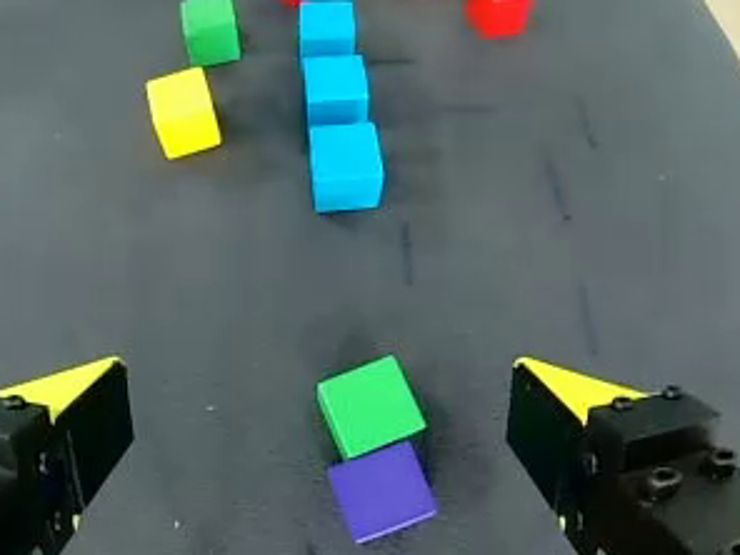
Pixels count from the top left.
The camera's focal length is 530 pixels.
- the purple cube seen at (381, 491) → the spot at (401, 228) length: 12.4 cm
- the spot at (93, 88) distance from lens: 27.0 cm
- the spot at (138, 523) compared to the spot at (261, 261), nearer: the spot at (138, 523)
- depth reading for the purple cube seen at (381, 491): 17.2 cm
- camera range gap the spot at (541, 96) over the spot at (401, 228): 4.2 cm
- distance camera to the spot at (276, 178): 25.4 cm
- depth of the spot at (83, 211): 23.9 cm
